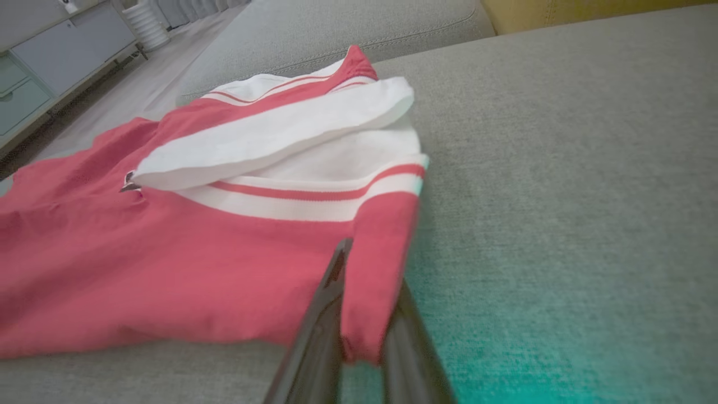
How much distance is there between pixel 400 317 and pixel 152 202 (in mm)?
148

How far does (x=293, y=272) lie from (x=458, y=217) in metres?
0.067

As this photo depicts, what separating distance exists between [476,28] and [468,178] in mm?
386

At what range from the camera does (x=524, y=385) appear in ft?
0.241

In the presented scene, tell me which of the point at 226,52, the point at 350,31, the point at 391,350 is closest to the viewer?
the point at 391,350

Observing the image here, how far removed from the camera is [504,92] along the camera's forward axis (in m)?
0.156

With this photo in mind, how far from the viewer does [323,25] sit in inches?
16.57

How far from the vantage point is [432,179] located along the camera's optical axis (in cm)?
12.5

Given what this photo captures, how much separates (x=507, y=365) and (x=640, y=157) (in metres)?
0.102

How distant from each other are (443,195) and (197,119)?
19.4 cm

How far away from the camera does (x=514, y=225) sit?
0.102 m

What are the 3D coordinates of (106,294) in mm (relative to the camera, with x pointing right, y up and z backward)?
(-111, -31, -118)

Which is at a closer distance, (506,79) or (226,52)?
(506,79)

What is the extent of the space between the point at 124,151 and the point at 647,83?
1.160 ft

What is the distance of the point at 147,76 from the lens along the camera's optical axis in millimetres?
2042

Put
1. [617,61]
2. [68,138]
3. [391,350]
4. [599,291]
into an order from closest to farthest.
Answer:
1. [391,350]
2. [599,291]
3. [617,61]
4. [68,138]

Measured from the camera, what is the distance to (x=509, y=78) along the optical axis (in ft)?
0.544

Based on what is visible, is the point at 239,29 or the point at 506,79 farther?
the point at 239,29

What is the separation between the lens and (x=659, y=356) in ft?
0.228

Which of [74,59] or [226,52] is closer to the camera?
[226,52]

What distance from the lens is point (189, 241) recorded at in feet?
0.414

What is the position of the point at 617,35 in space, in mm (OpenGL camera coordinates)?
(180, 131, -181)

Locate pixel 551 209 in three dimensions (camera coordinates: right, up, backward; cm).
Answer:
(7.2, 0.6, -10.2)
